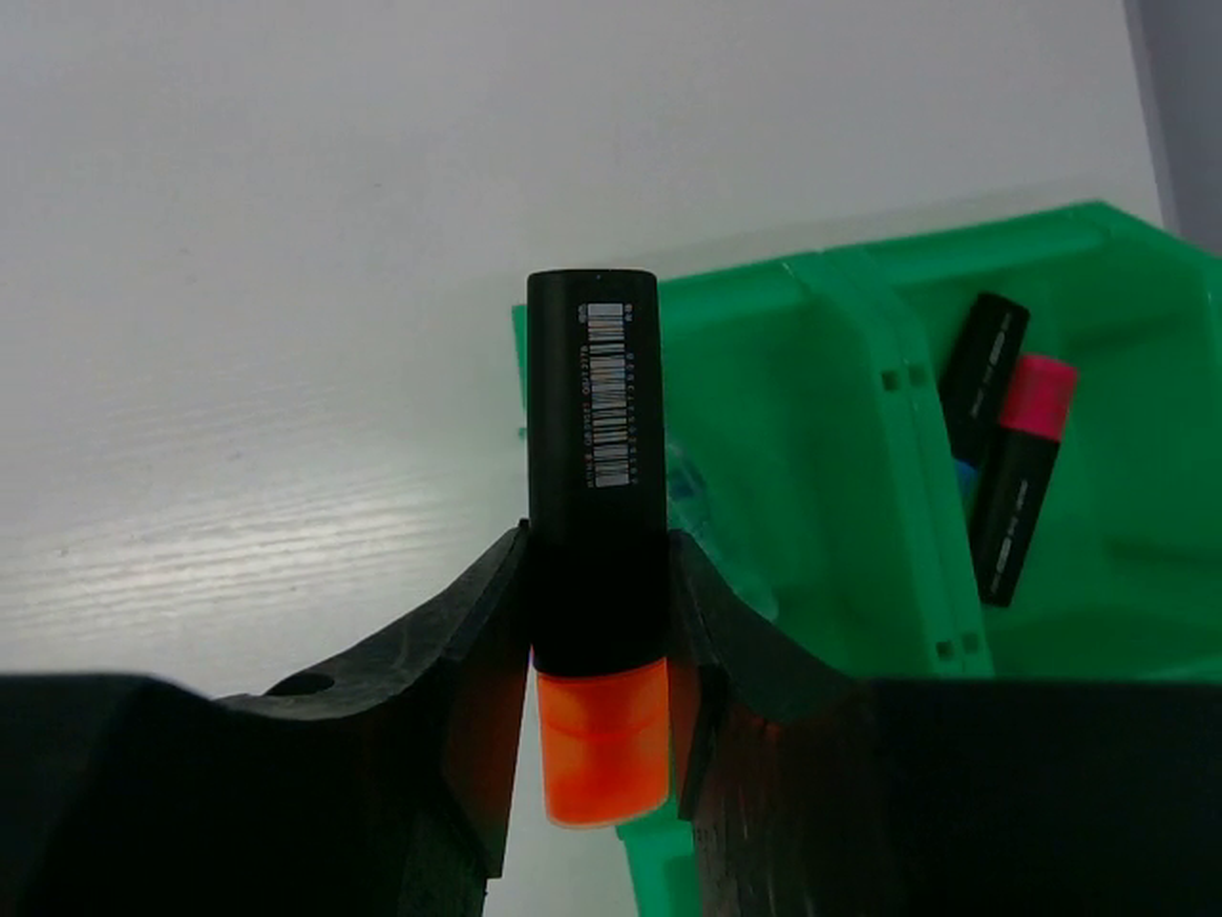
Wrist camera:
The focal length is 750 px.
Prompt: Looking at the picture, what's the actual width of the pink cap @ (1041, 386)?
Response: 1.0 inches

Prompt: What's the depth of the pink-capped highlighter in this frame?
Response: 12.1 inches

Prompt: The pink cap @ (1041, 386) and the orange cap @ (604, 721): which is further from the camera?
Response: the pink cap

